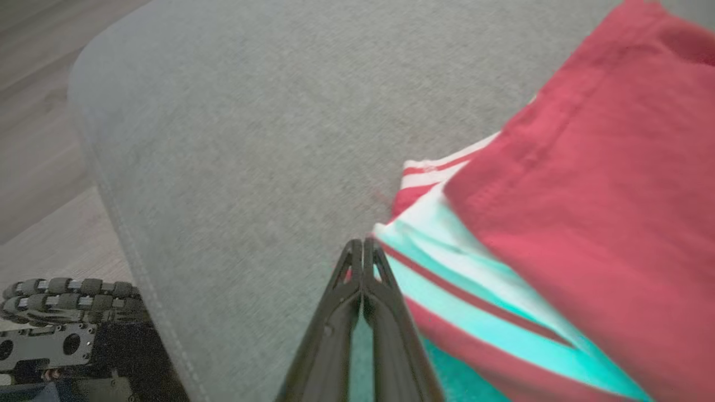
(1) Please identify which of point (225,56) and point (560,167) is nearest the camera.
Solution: point (560,167)
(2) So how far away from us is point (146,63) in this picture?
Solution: I'd say 236 mm.
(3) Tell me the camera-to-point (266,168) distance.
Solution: About 158 mm from the camera.
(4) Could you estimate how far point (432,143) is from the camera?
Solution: Close to 141 mm.
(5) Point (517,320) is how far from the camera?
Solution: Estimated at 88 mm.
